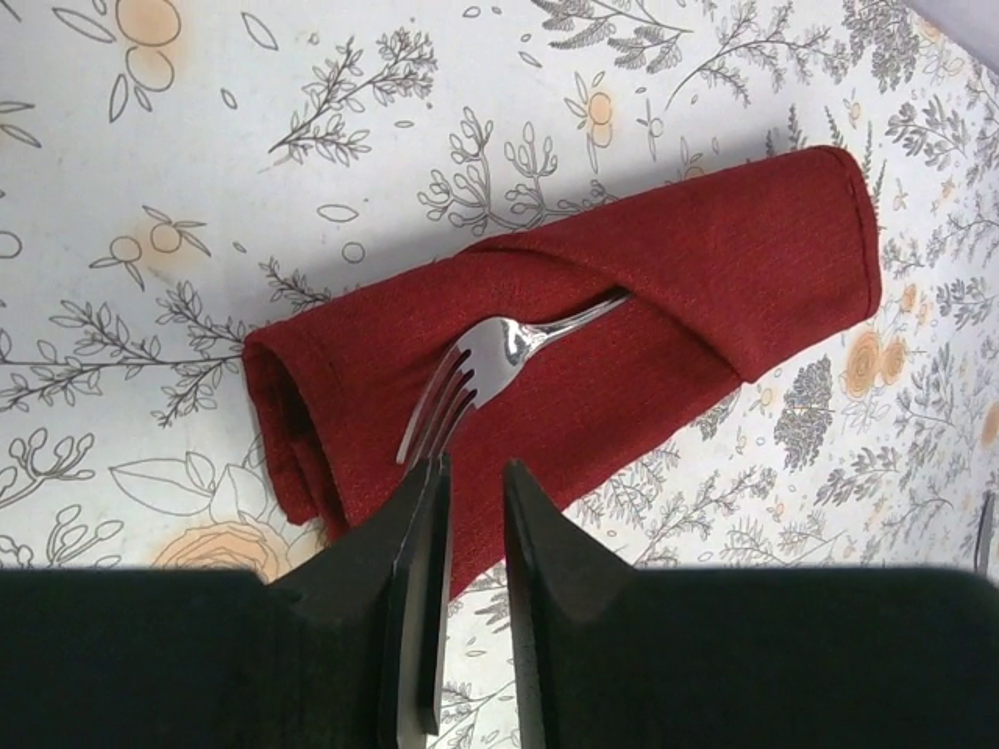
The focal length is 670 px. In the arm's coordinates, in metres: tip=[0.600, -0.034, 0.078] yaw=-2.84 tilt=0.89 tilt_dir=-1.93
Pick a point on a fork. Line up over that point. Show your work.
Fork: pixel (495, 347)
Spot straight below the gripper: (402, 434)
Gap right in the image ≈ 0.033 m
Gap up in the image ≈ 0.019 m
Image right, in the arm's axes = (cos(yaw), sin(yaw)) = (cos(-2.84), sin(-2.84)) = (-0.955, -0.297)
Image up, in the arm's axes = (-sin(yaw), cos(yaw)) = (0.297, -0.955)
Move = gap right × image right + gap up × image up = 0.033 × (-0.955, -0.297) + 0.019 × (0.297, -0.955) = (-0.026, -0.028) m
Goal = tip + move = (0.600, -0.034) + (-0.026, -0.028) = (0.574, -0.062) m
Length of the move = √((-0.026)² + (-0.028)²) = 0.038 m
Already lined up (within 0.02 m)? 0.038 ≥ 0.02, so no
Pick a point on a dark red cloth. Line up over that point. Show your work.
Dark red cloth: pixel (739, 250)
Spot straight below the gripper: (402, 434)
Gap right in the image ≈ 0.135 m
Gap up in the image ≈ 0.045 m
Image right, in the arm's axes = (cos(yaw), sin(yaw)) = (cos(-2.84), sin(-2.84)) = (-0.955, -0.297)
Image up, in the arm's axes = (-sin(yaw), cos(yaw)) = (0.297, -0.955)
Move = gap right × image right + gap up × image up = 0.135 × (-0.955, -0.297) + 0.045 × (0.297, -0.955) = (-0.116, -0.083) m
Goal = tip + move = (0.600, -0.034) + (-0.116, -0.083) = (0.484, -0.117) m
Length of the move = √((-0.116)² + (-0.083)²) = 0.143 m
Already lined up (within 0.02 m)? 0.143 ≥ 0.02, so no
